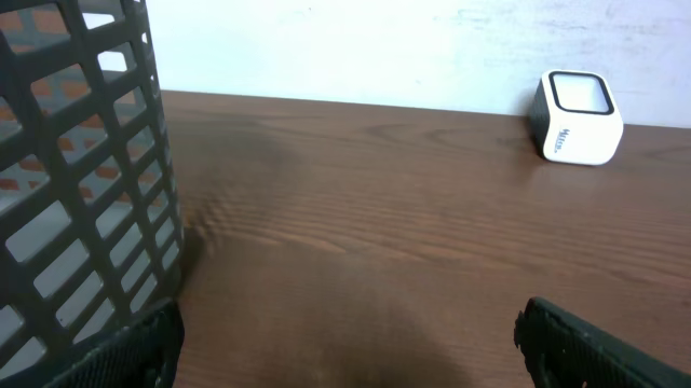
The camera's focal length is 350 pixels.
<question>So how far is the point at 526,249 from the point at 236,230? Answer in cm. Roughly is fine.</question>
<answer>28 cm</answer>
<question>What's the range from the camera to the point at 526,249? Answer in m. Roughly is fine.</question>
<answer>0.33 m</answer>
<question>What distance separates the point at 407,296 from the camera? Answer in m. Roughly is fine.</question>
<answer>0.28 m</answer>
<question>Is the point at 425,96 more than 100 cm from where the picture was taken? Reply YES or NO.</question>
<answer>NO</answer>
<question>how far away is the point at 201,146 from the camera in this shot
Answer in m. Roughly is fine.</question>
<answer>0.46 m</answer>
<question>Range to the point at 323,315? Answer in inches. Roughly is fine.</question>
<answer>11 in</answer>
